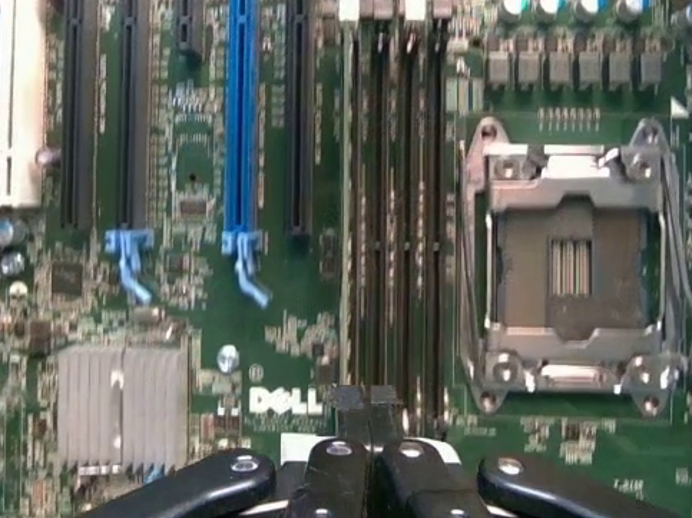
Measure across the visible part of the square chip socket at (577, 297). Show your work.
Actual size ~ 8.5 cm
Endpoints: (576, 392), (580, 146)
Size in pixels = sqrt((580 - 576)**2 + (392 - 146)**2) = 246 px
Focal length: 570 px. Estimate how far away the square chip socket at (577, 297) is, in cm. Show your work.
Depth = focal length * actual size / size in pixels = 570 * 8.5 / 246 = 19.7 cm
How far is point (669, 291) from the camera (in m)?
0.194
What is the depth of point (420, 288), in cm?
19.9
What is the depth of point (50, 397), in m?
0.209
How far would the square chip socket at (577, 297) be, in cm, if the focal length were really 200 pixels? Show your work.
Depth = focal length * actual size / size in pixels = 200 * 8.5 / 246 = 6.9 cm
